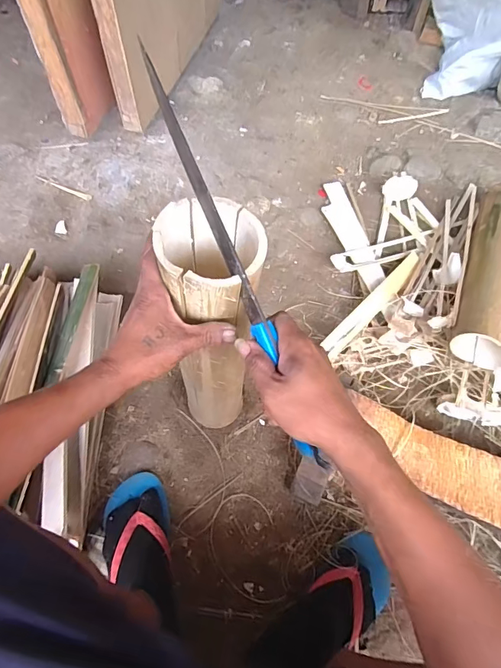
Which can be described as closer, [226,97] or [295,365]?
[295,365]

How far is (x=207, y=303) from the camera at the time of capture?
1.292 ft

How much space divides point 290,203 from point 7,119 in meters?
0.837

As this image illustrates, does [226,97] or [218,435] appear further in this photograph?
[226,97]

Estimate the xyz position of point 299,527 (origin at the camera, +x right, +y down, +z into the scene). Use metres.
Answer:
(0.083, 0.330, 0.724)

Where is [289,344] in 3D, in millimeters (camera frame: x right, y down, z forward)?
(33, 9, 356)

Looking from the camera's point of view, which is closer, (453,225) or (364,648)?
(364,648)

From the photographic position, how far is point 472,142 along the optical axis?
119.1 centimetres

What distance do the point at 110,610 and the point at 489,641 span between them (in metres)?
0.371

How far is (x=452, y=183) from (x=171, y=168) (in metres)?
0.748

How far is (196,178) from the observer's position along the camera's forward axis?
37.7 cm

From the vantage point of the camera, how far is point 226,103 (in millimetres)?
1241

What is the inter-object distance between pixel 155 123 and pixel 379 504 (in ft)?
3.678

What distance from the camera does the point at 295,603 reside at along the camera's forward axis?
0.660 meters

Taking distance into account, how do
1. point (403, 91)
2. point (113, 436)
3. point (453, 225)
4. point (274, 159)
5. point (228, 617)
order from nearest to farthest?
1. point (228, 617)
2. point (113, 436)
3. point (453, 225)
4. point (274, 159)
5. point (403, 91)

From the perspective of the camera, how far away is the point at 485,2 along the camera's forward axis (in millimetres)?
1082

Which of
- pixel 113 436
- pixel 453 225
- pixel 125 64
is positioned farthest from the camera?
pixel 453 225

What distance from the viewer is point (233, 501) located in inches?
29.05

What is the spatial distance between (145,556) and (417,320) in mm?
672

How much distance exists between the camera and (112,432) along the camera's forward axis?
0.765 metres

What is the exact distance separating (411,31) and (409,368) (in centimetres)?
123.4

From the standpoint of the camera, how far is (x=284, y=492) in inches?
29.79

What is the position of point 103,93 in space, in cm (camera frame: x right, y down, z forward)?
(-37.2, -61.0, 104.9)
